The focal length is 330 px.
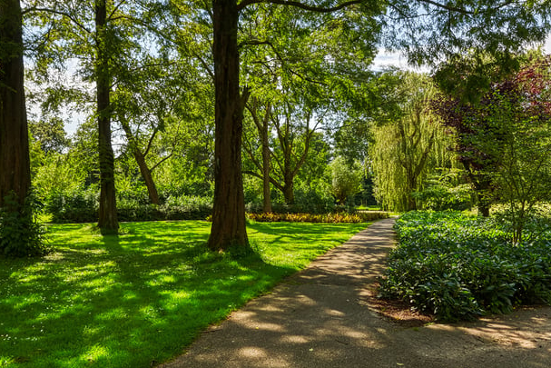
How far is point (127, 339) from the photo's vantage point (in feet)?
12.0

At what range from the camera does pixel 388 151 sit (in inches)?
986

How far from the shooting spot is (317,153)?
3183 centimetres

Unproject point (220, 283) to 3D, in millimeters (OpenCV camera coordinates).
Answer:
(-1053, 1882, 6203)

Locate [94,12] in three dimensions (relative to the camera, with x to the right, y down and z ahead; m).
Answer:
(-7.26, -6.88, 13.24)

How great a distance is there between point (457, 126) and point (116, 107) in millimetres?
12885

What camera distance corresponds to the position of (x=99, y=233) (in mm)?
13986

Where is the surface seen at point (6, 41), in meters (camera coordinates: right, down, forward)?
(-6.95, -3.68, 8.50)

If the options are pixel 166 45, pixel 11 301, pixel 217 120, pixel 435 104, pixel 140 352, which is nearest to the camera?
pixel 140 352

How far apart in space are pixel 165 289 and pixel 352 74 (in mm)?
11858

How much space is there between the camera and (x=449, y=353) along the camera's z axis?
341 centimetres

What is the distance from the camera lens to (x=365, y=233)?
1503 centimetres

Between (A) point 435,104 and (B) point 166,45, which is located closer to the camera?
(B) point 166,45

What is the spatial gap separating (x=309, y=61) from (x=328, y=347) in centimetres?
1048

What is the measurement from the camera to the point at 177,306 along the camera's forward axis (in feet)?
15.8

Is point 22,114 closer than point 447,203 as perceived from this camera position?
Yes

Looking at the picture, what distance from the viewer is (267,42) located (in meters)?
10.5

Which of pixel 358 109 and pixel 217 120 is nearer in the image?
pixel 217 120

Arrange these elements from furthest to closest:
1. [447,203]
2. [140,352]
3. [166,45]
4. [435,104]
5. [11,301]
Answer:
[447,203], [435,104], [166,45], [11,301], [140,352]

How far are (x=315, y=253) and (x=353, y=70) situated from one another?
937cm

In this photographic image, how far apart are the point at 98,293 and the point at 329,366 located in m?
4.23

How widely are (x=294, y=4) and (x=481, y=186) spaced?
9.58 meters

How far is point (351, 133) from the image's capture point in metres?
24.3
